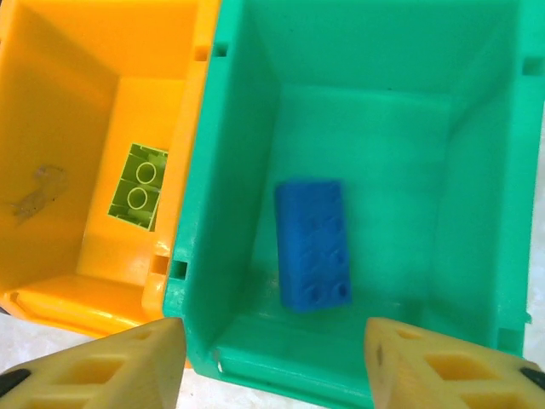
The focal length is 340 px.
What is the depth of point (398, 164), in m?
0.188
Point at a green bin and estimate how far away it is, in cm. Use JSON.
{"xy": [477, 170], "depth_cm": 13.2}
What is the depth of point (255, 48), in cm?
15.5
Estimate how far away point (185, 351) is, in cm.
9.4
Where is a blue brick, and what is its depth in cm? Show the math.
Pixel: (314, 243)
Opposite edges: (308, 182), (316, 310)
Apparent span = √((316 - 308)² + (310 - 182)²) = 128 px
Actual span ≈ 6.4 cm
Depth = focal length · actual span / apparent span = 340 · 6.4 / 128 = 17.0 cm
